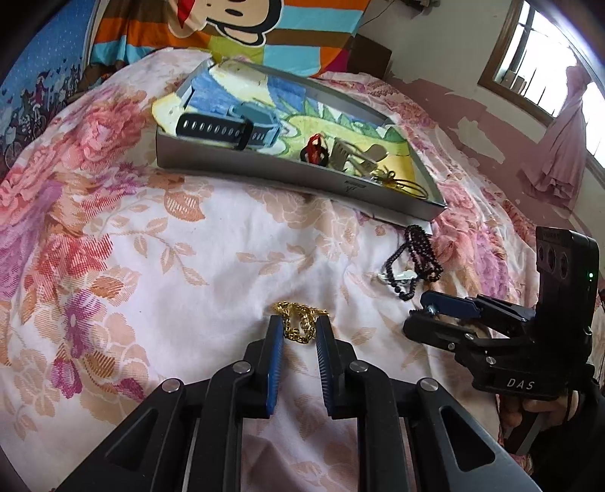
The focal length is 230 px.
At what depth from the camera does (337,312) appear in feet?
0.500

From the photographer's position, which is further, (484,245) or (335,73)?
(335,73)

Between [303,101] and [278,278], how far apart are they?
31.6 cm

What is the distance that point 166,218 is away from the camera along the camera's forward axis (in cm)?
13.2

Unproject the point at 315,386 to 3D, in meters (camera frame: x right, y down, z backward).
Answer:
(0.009, 0.067, -0.115)

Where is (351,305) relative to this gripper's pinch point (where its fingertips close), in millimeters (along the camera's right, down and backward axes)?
(38, -5, -32)

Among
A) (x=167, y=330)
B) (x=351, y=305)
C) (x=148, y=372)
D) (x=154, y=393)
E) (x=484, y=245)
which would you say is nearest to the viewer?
(x=154, y=393)

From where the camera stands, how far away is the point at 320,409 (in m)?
0.106

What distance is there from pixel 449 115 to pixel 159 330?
160.5 centimetres

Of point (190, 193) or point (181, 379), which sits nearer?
point (181, 379)

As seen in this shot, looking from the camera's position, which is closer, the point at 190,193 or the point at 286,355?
the point at 286,355

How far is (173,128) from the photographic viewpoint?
0.150 m

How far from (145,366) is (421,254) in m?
0.277

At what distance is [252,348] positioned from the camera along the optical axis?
0.092 meters

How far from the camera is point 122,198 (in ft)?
0.408

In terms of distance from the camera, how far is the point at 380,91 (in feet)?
3.500

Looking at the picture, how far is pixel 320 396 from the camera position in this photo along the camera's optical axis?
0.364 feet

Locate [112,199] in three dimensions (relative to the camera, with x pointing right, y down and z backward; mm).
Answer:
(-131, -46, -121)

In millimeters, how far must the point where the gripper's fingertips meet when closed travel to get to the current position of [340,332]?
31

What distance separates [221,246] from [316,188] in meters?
0.111

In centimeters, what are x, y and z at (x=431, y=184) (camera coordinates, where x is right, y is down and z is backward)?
(20.2, -12.1, -29.9)

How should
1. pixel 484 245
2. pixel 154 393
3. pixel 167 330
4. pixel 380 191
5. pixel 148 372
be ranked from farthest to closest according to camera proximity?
pixel 484 245 → pixel 380 191 → pixel 167 330 → pixel 148 372 → pixel 154 393

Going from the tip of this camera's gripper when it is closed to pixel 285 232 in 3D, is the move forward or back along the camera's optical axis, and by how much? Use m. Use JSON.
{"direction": "forward", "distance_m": 0.045}

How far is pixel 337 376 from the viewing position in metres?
0.076

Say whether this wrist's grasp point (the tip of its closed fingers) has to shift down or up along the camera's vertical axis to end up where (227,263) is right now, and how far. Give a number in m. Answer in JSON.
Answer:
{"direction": "up", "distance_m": 0.035}

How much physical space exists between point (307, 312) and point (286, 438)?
0.240ft

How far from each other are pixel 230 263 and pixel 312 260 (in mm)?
53
